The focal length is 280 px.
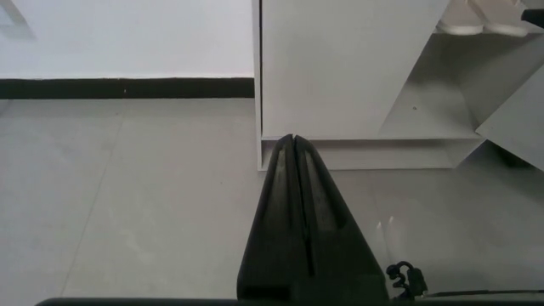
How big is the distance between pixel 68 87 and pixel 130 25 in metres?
0.263

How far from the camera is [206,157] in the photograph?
64.3 centimetres

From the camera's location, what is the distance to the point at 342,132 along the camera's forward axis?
515 millimetres

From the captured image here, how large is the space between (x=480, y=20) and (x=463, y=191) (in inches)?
15.13

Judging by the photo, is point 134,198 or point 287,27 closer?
point 287,27

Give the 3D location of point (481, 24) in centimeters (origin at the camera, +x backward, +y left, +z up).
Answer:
(-38.7, -30.2, 18.8)

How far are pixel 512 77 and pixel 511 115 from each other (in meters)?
0.064

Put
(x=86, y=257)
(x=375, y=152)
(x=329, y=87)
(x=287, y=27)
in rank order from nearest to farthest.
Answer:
1. (x=287, y=27)
2. (x=329, y=87)
3. (x=86, y=257)
4. (x=375, y=152)

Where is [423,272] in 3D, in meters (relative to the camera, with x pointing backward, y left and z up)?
(-0.524, -0.296, -0.223)

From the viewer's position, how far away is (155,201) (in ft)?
1.913

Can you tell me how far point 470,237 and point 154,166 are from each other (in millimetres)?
700

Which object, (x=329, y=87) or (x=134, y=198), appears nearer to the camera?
(x=329, y=87)

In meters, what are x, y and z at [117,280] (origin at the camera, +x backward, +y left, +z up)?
(-0.502, 0.278, -0.228)

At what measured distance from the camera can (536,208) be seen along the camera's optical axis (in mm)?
606

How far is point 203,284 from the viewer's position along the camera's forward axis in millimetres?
500

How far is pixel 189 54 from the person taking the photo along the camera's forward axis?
0.646 metres

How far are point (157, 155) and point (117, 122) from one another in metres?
0.150

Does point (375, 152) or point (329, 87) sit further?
point (375, 152)

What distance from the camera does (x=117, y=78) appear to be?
684 millimetres

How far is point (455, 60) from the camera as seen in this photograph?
60.6cm

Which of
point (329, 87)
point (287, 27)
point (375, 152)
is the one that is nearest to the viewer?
point (287, 27)

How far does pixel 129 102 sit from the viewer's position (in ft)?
2.359

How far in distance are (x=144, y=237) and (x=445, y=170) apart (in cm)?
68.7
